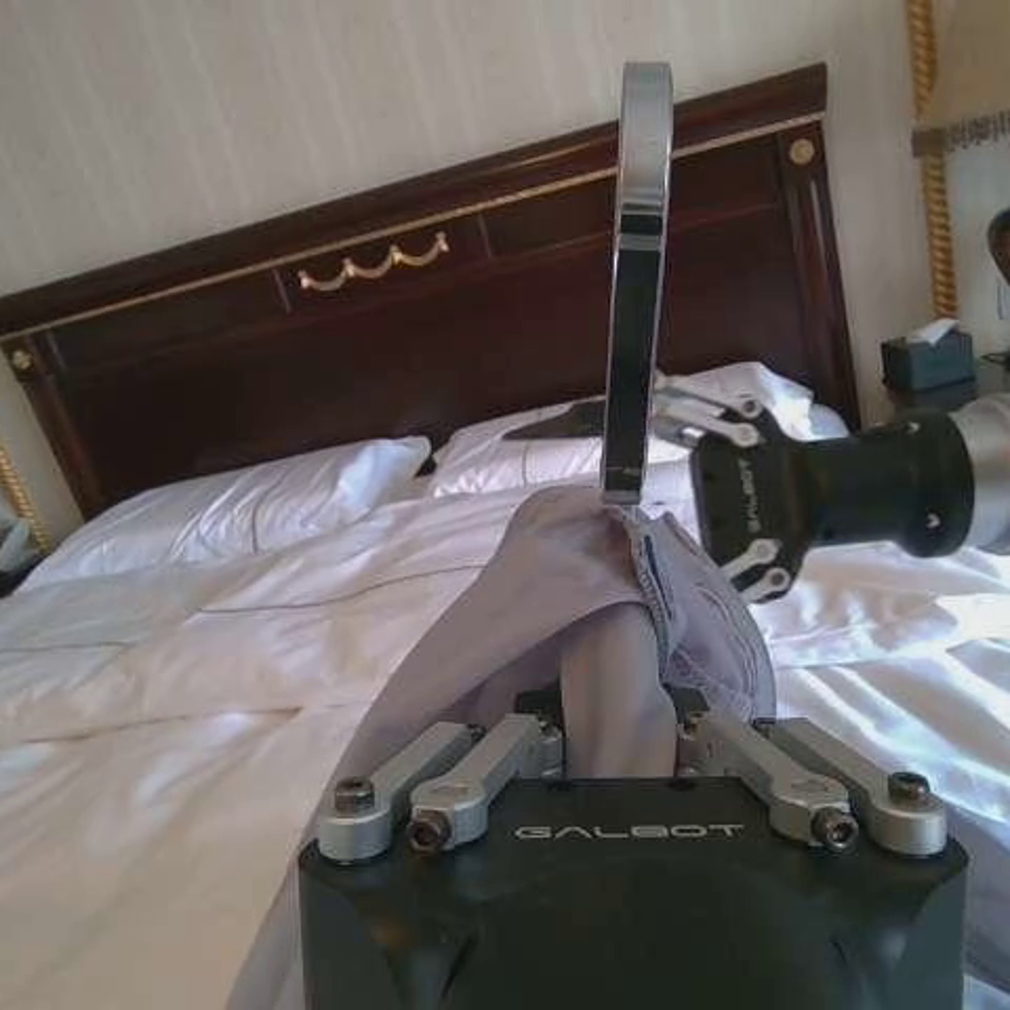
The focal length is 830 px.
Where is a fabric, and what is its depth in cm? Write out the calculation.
Position in the image: (276, 503)
Edge pixels: (51, 555), (414, 472)
Apparent span = √((414 - 51)² + (555 - 472)²) = 372 px
Actual span ≈ 78.2 cm
Distance = focal length · actual span / apparent span = 830 · 78.2 / 372 = 174.5 cm
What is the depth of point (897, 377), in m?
1.597
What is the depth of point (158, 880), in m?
0.714
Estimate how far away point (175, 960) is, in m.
0.620
